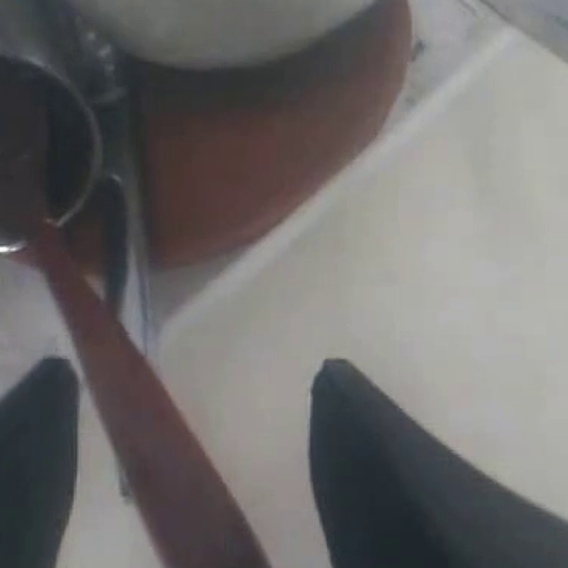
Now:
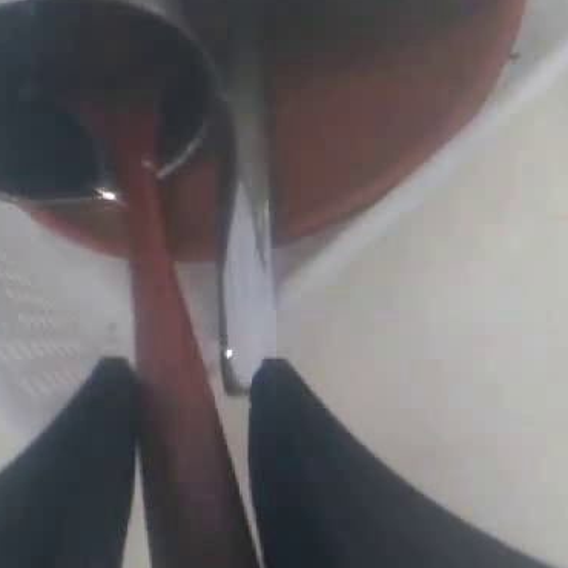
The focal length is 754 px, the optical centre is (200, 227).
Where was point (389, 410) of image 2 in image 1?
hidden
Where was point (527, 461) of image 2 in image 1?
hidden
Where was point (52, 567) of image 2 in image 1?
on the gripper
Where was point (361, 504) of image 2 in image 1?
on the gripper
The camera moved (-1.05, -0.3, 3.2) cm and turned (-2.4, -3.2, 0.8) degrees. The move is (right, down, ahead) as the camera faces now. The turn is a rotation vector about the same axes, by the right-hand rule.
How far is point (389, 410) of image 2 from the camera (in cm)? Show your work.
In image 1: hidden, so can't triangulate
Estimated depth ≈ 22.7 cm
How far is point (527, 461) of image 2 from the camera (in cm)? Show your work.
In image 1: hidden, so can't triangulate
Estimated depth ≈ 22.2 cm
